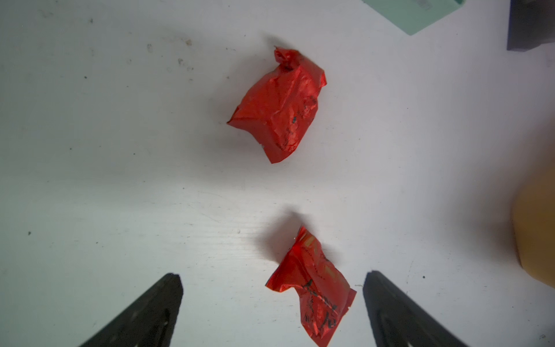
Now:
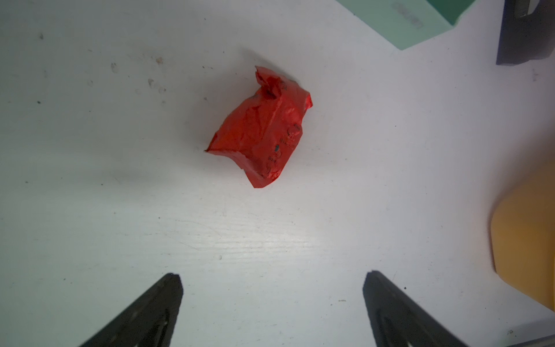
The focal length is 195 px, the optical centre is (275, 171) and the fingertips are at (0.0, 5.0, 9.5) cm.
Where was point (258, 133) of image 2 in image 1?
[278, 102]
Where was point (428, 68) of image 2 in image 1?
[436, 52]
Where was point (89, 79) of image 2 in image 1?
[128, 58]
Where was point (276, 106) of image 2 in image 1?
[294, 76]
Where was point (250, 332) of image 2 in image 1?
[266, 311]
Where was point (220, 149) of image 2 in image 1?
[241, 118]
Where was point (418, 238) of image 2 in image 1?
[435, 224]
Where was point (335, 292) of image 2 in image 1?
[352, 276]
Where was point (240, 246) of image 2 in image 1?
[257, 221]
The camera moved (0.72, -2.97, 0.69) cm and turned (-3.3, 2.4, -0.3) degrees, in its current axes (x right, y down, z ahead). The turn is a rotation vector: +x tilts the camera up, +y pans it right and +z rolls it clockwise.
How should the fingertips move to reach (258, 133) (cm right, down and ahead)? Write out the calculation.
Match in image 1: (278, 102)
Lens distortion: small
Without the rotation = (278, 102) rotated by (3.3, -2.4, 0.3) degrees = (270, 89)
Disparity in y = 89 − 133 = -44 px
Pixels from centre = 89 − 171 = -82 px
Depth = (focal length × move down − pixels from centre × move ahead) ÷ disparity = (195 × (-2.97) − (-82) × 0.69) ÷ (-44) = (-579.15 − (-56.58)) ÷ (-44) = -522.57 ÷ (-44) = 11.9 cm
Right of the camera = (x − centre x) × depth ÷ focal length = (258 − 275) × 11.9 ÷ 195 = -1.0 cm
Down from the camera = (y − centre y) × depth ÷ focal length = (133 − 171) × 11.9 ÷ 195 = -2.3 cm
From the fingertips = (right, down, depth) − fingertips = (-1.0, -2.3, 11.9) − (0.0, 5.0, 9.5) = (-1.0, -7.3, 2.4) cm
Between the fingers? no
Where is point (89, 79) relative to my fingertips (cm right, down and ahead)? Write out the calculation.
Match in image 1: (128, 58)
Lens distortion: small
Without the rotation = (128, 58) rotated by (3.3, -2.4, 0.3) degrees = (110, 37)
Disparity in y = 37 − 79 = -42 px
Pixels from centre = 37 − 171 = -134 px
Depth = (focal length × move down − pixels from centre × move ahead) ÷ disparity = (195 × (-2.97) − (-134) × 0.69) ÷ (-42) = (-579.15 − (-92.46)) ÷ (-42) = -486.69 ÷ (-42) = 11.6 cm
Right of the camera ≈ -11.2 cm
Down from the camera ≈ -5.1 cm
From the fingertips = (right, down, depth) − fingertips = (-11.2, -5.1, 11.6) − (0.0, 5.0, 9.5) = (-11.2, -10.1, 2.1) cm
Between the fingers? no
